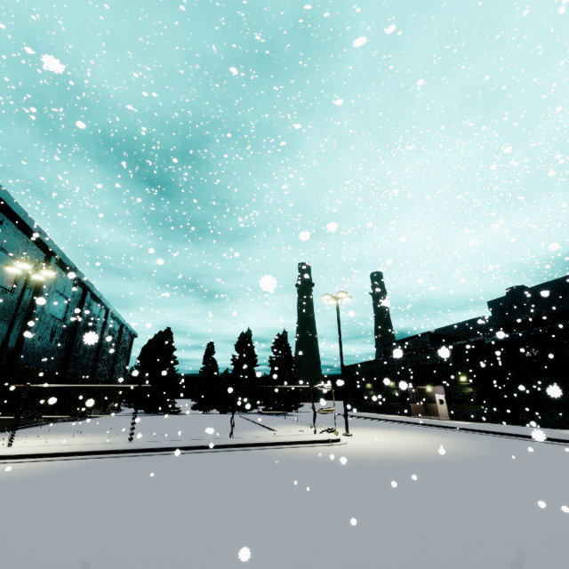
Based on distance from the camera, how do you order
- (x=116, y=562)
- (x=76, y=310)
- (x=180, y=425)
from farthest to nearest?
1. (x=180, y=425)
2. (x=76, y=310)
3. (x=116, y=562)

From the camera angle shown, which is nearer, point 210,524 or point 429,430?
point 210,524

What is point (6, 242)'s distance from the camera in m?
21.7

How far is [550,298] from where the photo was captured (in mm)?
23078

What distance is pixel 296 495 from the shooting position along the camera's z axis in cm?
794

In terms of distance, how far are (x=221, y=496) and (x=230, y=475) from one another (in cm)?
234

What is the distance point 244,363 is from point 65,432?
92.7 ft

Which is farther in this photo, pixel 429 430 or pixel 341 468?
pixel 429 430

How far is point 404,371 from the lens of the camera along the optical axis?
3797 cm

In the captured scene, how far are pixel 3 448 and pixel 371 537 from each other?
59.4 ft

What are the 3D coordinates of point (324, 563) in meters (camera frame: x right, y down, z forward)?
(0.65, 4.60, 4.70)

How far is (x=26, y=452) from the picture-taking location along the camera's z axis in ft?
41.8

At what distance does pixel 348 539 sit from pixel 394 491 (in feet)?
11.7

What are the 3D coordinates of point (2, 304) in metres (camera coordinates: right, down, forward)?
(-21.69, 1.54, 21.86)

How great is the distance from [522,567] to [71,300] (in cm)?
4048

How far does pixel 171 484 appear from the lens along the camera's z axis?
8.98 metres

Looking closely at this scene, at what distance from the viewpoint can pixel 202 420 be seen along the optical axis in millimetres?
33031

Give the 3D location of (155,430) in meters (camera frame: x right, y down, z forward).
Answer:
(-10.32, 11.67, 22.70)

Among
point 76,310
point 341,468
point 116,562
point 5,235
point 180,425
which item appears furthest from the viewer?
point 180,425

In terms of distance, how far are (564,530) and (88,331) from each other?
46.9 metres

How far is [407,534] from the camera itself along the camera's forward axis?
18.6 ft

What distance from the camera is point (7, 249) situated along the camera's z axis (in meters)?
21.8

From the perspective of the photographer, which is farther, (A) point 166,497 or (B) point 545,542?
(A) point 166,497
